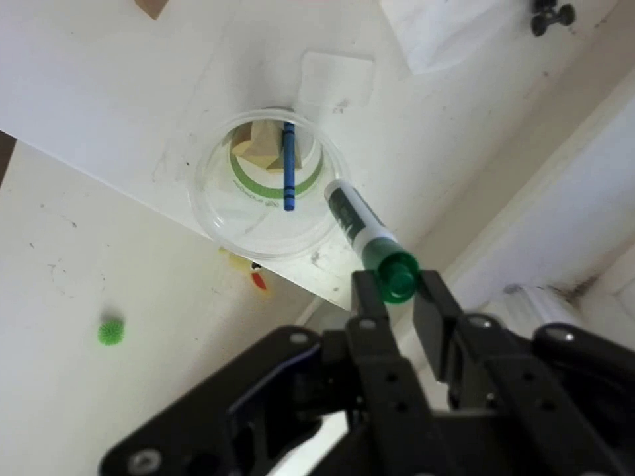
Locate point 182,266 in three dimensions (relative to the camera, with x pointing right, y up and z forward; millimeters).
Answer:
(-193, -41, 688)

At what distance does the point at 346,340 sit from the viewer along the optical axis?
0.125m

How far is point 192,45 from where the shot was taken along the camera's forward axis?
350 mm

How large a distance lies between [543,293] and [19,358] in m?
0.777

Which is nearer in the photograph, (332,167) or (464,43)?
(464,43)

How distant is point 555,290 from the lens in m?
0.393

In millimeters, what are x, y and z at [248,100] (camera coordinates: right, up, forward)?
(-53, 105, 371)

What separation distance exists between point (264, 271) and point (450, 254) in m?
0.309

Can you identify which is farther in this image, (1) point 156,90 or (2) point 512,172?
(2) point 512,172

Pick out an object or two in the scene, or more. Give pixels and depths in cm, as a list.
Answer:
- crayon [288, 167]: 35.5 cm

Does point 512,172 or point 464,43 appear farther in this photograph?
point 512,172

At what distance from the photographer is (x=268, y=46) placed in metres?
0.351

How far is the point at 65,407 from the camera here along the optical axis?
828 mm

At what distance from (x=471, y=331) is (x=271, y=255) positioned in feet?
1.038

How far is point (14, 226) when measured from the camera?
65.4cm

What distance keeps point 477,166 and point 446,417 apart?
0.344m

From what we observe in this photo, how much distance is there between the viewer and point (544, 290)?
1.275ft

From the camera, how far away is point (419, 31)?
34.8cm
